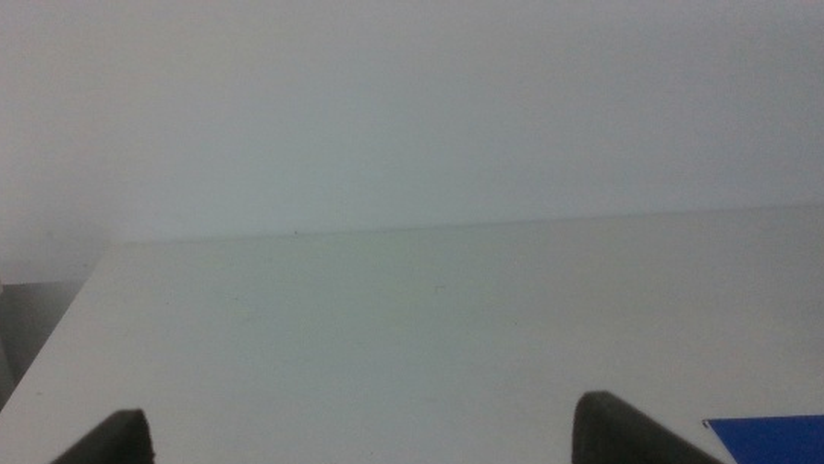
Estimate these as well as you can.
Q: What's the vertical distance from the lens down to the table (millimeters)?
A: 244 mm
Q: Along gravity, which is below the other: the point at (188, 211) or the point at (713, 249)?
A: the point at (713, 249)
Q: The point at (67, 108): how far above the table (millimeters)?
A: 134 mm
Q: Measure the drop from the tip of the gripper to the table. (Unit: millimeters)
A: 165 mm
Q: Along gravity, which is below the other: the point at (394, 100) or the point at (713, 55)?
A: the point at (394, 100)
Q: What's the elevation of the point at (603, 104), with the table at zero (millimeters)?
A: 110 mm
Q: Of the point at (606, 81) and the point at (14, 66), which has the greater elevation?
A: the point at (14, 66)
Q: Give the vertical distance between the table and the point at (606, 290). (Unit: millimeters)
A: 0 mm
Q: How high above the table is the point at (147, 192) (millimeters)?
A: 57 mm
